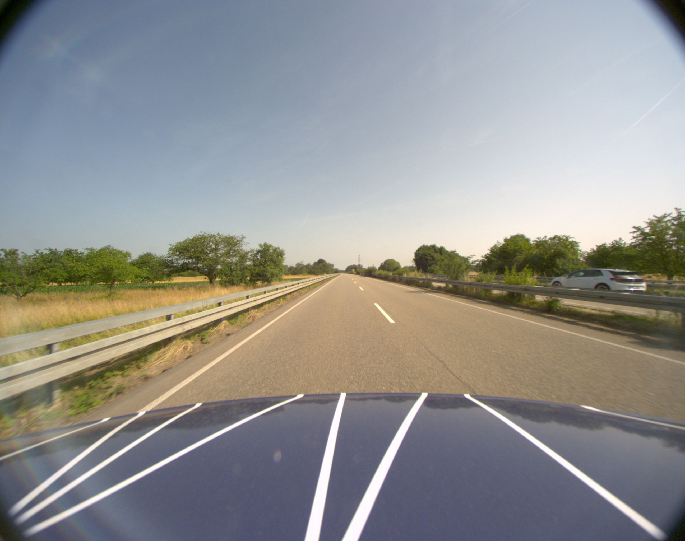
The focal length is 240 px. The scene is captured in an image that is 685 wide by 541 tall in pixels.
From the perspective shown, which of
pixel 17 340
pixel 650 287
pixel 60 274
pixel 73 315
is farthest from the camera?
pixel 60 274

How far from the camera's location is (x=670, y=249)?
70.0 ft

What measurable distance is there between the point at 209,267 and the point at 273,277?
43.4 ft

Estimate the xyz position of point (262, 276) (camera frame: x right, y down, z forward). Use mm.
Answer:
(-12467, 589, 36644)

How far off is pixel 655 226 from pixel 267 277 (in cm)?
4258

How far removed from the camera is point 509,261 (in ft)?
129

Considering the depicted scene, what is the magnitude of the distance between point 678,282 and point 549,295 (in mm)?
8148

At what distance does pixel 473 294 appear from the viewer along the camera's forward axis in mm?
13394

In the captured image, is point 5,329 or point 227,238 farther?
point 227,238

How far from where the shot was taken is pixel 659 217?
2289 centimetres

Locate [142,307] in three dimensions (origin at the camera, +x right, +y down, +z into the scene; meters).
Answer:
(-12.10, 2.07, 14.47)

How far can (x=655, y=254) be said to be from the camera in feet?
78.1

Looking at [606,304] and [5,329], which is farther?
[5,329]

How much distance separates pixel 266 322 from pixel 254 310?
1892mm

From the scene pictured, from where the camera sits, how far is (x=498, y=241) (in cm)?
4374

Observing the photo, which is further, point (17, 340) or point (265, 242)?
point (265, 242)

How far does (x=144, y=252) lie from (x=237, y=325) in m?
68.7

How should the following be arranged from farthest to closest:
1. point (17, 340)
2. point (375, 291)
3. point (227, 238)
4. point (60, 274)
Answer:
point (227, 238) → point (60, 274) → point (375, 291) → point (17, 340)

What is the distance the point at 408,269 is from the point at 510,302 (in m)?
19.5

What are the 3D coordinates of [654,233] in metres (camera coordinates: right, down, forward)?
(29.17, -3.69, 22.60)

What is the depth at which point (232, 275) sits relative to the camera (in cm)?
3268

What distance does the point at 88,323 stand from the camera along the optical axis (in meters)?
11.3

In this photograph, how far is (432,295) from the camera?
47.1ft
